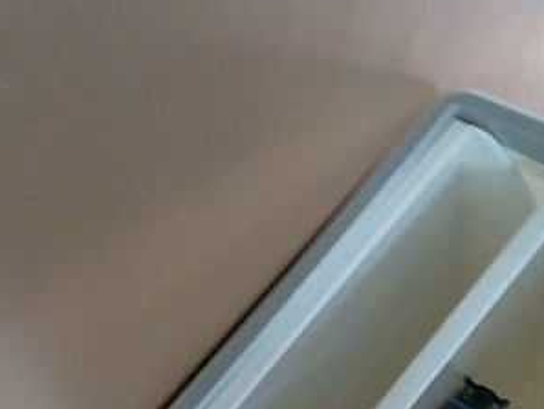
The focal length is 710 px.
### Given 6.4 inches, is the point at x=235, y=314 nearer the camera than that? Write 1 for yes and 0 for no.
0

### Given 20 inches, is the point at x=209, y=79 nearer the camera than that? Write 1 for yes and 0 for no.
1

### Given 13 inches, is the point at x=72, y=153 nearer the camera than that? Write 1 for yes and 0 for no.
1

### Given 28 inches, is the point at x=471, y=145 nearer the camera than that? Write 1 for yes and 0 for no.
1

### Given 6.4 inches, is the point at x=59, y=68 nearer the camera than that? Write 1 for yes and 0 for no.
0

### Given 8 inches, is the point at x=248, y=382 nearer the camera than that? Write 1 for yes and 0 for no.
0

